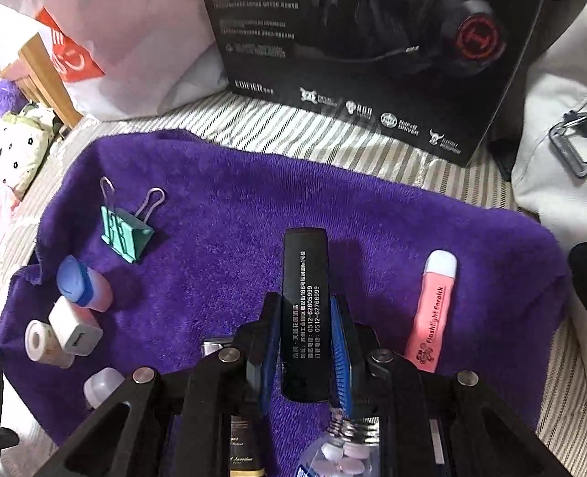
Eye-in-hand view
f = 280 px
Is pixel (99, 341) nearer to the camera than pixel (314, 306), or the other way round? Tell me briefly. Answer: Pixel (314, 306) is closer to the camera.
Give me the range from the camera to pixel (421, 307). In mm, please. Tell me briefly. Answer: Close to 125 mm.
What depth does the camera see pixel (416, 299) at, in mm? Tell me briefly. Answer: Pixel (416, 299) sits about 135 mm away.
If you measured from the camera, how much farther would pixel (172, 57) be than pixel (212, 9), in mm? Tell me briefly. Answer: Approximately 32 mm.
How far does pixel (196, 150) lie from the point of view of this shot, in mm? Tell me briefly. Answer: 157 mm or so.
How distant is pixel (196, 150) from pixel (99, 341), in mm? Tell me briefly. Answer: It's about 141 mm.
